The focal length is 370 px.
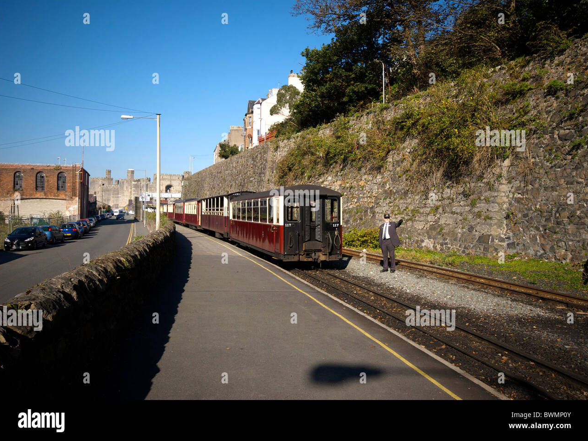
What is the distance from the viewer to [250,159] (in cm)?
4481

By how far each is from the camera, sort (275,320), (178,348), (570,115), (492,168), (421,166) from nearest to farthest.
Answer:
(178,348), (275,320), (570,115), (492,168), (421,166)

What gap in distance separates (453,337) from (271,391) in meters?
4.11

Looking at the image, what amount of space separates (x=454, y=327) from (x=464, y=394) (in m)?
3.04

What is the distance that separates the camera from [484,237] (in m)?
15.5

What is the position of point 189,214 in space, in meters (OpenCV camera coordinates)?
(-11.50, -0.66, 41.20)

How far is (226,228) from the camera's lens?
82.2 ft

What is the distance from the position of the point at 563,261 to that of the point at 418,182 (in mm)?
7992

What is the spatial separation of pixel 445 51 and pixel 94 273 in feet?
73.8

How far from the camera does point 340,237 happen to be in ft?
48.4

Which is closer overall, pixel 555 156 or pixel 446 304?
pixel 446 304

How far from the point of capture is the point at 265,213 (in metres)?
15.8

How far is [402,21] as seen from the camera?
2520 cm

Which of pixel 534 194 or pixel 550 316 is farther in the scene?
pixel 534 194

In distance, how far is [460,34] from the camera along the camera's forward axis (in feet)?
67.1

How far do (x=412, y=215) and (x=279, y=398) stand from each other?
1614cm

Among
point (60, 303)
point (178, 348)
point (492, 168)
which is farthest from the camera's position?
point (492, 168)

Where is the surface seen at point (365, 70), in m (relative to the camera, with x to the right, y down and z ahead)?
(5.76, -12.08, 30.05)

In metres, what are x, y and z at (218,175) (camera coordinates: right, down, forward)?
(-11.69, -7.00, 57.98)

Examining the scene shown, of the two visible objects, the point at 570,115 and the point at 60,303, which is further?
the point at 570,115

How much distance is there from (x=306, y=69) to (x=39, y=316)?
3316 cm

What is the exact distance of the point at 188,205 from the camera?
138 feet

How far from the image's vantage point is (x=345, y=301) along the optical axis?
10.1m
